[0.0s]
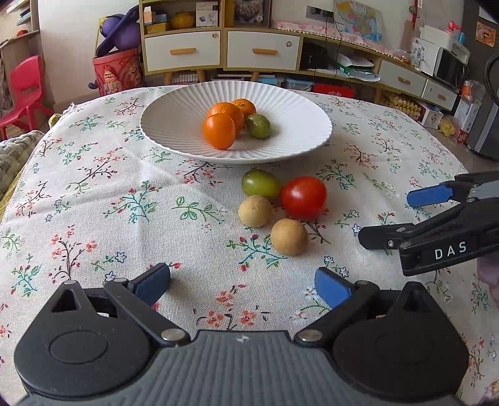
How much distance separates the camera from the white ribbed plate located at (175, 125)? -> Approximately 24.0cm.
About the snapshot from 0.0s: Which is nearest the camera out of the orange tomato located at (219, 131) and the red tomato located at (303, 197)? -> The red tomato.
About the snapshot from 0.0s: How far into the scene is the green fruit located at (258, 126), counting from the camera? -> Approximately 24.5cm.
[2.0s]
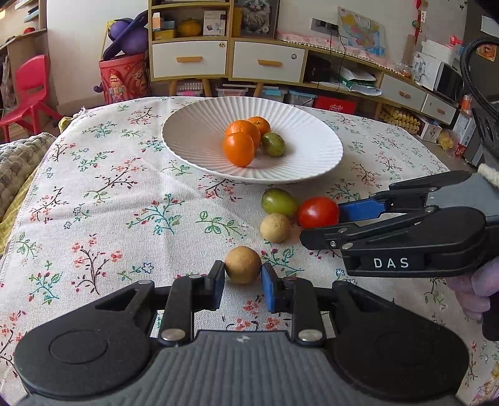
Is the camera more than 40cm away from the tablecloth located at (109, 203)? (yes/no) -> No.
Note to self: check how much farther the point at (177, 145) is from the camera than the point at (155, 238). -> Approximately 4.0cm.
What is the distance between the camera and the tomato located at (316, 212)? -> Approximately 19.0cm.
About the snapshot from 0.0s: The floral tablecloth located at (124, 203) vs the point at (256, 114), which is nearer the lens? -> The floral tablecloth located at (124, 203).
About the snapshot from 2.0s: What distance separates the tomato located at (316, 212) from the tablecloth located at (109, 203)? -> Approximately 19.5cm.
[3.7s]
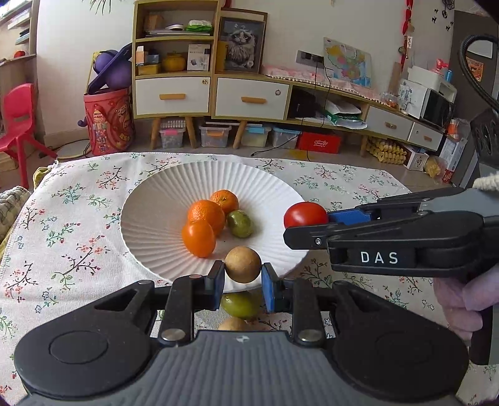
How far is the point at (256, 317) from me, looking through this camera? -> Approximately 19.8cm.
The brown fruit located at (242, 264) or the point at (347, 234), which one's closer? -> The point at (347, 234).
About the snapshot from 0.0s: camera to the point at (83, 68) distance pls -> Approximately 98.1cm.
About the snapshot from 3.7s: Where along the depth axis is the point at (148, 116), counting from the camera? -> Approximately 100.1cm.
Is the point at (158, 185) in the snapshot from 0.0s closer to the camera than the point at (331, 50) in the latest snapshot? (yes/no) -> Yes.
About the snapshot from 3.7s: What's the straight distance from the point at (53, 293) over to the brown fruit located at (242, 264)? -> Approximately 20.0cm.
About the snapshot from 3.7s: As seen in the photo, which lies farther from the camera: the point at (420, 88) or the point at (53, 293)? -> The point at (420, 88).
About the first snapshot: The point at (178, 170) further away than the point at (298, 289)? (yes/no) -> Yes.
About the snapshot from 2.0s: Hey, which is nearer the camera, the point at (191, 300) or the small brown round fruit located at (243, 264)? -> The point at (191, 300).
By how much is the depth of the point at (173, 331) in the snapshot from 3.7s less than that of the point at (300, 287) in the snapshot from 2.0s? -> 3.4cm.
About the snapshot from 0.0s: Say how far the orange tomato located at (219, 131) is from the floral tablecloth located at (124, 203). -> Approximately 11.0cm.
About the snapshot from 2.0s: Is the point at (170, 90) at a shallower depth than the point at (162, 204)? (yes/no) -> No.
